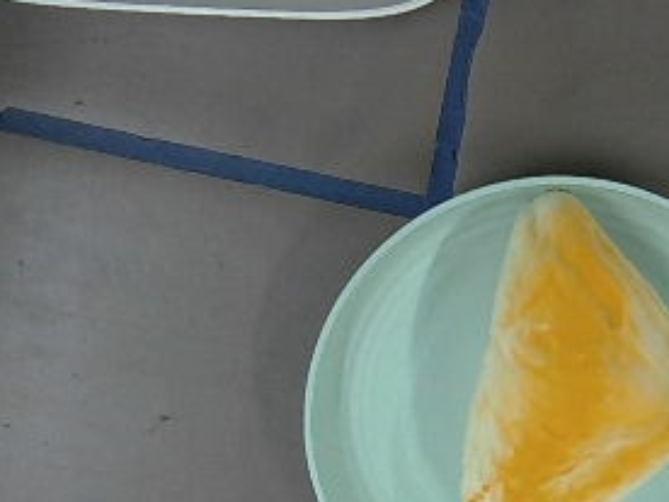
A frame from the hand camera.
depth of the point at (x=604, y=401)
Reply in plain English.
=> From the lens, the point at (x=604, y=401) is about 405 millimetres away.
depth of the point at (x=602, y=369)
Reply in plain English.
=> From the lens, the point at (x=602, y=369) is about 404 millimetres away.
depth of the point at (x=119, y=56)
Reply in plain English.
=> From the lens, the point at (x=119, y=56) is about 462 millimetres away.
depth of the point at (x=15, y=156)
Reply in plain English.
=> From the lens, the point at (x=15, y=156) is about 474 millimetres away.
